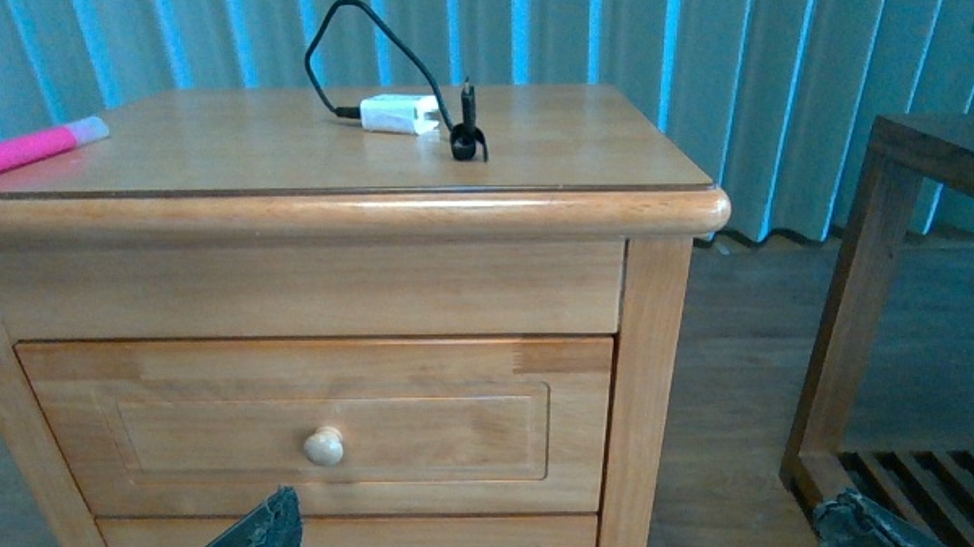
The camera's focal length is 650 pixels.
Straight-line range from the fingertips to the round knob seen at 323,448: thirty-four centimetres.
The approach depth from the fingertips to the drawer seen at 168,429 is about twenty-seven centimetres.
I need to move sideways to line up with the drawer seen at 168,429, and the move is twenty-three centimetres left.
